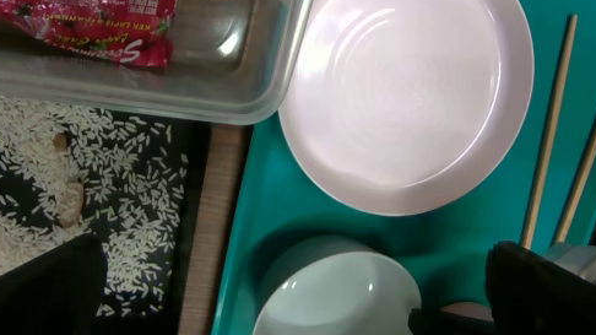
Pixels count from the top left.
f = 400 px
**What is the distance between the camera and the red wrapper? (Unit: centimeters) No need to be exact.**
23 centimetres.

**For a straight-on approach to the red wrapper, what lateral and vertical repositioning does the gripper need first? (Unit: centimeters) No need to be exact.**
Left by 12 centimetres, then up by 3 centimetres.

